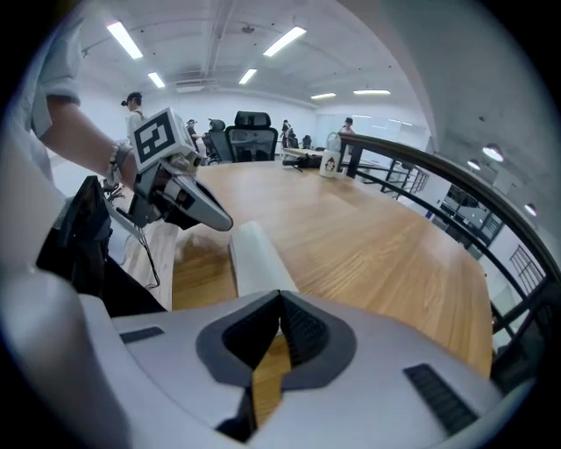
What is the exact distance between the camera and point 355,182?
615mm

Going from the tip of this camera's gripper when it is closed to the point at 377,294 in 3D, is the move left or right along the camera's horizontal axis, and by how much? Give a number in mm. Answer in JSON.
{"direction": "right", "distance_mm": 143}

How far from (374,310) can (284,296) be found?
14.0 cm

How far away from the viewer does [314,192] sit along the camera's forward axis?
43.6 centimetres

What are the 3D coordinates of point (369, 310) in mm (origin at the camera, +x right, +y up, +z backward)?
(114, -114, -137)

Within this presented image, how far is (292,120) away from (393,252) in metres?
6.411

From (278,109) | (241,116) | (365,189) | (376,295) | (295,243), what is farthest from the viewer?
(278,109)

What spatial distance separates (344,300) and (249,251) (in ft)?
0.473

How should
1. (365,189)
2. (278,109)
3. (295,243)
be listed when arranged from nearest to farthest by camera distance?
(295,243) < (365,189) < (278,109)

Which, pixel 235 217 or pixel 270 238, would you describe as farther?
pixel 235 217

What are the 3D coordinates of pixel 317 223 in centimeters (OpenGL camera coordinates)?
(7.6, 0.2, -28.7)

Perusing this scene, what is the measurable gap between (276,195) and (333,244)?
0.229 m

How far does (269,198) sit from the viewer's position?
0.367 metres

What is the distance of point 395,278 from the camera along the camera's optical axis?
0.173 meters

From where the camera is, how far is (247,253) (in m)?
0.175

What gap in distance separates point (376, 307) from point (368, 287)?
0.032 metres

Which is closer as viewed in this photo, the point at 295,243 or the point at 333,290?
the point at 333,290

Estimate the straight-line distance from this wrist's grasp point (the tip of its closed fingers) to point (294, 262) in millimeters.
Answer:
93

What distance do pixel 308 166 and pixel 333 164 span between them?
0.638ft

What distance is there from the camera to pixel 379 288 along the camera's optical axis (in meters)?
0.160

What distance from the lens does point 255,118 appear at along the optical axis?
3.443ft

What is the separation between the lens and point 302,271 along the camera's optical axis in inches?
7.23

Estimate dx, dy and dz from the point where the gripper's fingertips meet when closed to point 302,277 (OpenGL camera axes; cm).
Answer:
(3.4, -2.2, -6.9)

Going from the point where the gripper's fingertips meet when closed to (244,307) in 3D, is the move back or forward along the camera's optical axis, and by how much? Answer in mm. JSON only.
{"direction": "back", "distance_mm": 30}

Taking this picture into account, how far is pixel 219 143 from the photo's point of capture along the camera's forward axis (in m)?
1.336

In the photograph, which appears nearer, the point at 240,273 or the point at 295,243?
the point at 240,273

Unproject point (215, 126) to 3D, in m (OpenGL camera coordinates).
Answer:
(-0.817, 1.165, -1.252)
